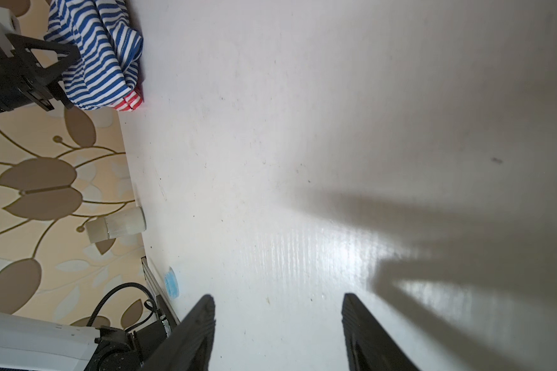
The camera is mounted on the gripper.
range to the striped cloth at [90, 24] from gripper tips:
0.431 meters
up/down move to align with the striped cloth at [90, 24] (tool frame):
up by 0.144 meters
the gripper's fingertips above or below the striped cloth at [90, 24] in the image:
below
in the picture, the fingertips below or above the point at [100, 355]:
above
